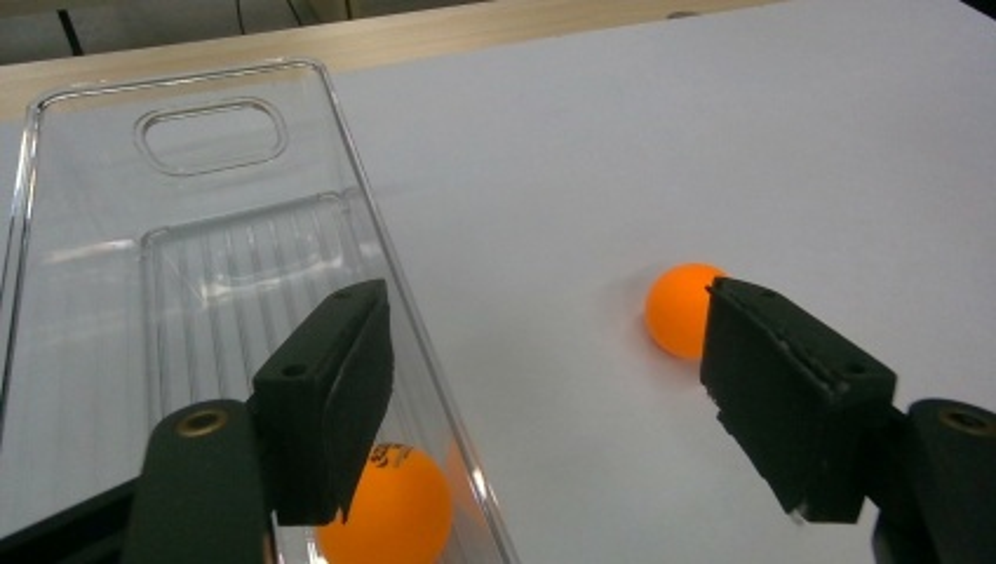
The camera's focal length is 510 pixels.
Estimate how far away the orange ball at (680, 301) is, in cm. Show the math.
Real span: about 3.7 cm
Edges: (667, 350), (691, 265)
Span in pixels = sqrt((691 - 667)^2 + (350 - 265)^2) = 88 px
Distance from the camera = focal length * real span / span in pixels = 510 * 3.7 / 88 = 21.4 cm
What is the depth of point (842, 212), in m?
0.289
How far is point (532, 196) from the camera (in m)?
0.277
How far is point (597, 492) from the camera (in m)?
0.188
